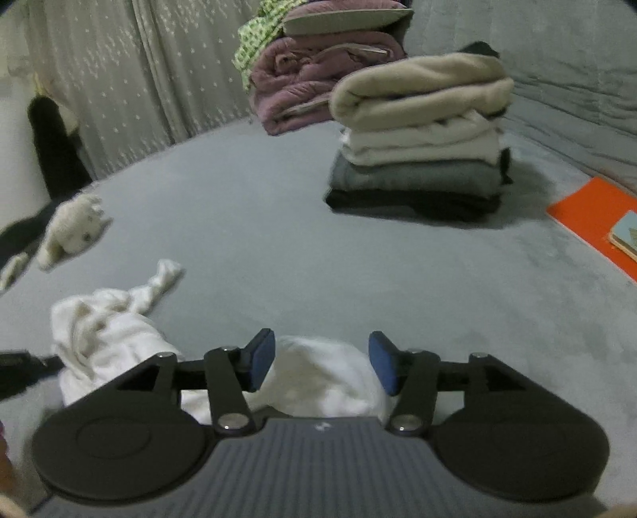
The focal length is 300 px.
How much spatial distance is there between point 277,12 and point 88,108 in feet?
6.960

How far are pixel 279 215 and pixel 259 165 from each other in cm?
26.6

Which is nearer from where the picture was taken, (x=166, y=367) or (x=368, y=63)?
(x=166, y=367)

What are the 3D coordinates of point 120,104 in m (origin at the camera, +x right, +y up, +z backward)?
(-1.646, 1.314, -1.751)

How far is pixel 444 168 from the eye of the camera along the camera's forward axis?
274mm

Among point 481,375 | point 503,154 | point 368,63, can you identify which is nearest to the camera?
point 481,375

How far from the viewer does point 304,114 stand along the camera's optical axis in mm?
811

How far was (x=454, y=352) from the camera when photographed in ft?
0.603

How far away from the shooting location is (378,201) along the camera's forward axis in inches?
13.01

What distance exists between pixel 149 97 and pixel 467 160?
2500mm

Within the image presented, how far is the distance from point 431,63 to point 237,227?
0.319 metres

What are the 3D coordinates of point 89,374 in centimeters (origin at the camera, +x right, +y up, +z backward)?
(-19.5, -9.3, -18.1)

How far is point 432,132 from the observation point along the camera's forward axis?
0.850ft

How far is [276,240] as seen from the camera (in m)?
0.351

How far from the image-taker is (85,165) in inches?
75.85

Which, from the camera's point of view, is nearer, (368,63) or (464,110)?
(464,110)

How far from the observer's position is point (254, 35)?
0.867m

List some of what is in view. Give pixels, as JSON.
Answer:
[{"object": "orange book", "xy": [593, 223]}]
